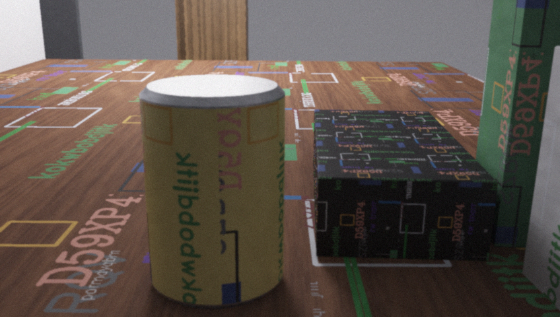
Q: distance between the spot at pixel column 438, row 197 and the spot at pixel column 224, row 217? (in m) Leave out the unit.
0.134

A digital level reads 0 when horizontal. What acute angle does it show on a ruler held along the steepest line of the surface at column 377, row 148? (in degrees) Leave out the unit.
0

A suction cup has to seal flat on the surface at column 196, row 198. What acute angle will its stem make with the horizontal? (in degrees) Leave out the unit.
0

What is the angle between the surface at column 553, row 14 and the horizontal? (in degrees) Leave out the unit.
90

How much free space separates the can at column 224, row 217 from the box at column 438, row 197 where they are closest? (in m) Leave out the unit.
0.026

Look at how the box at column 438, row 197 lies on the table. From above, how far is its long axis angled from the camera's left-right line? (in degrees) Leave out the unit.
87

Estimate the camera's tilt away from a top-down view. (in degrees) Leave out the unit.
73

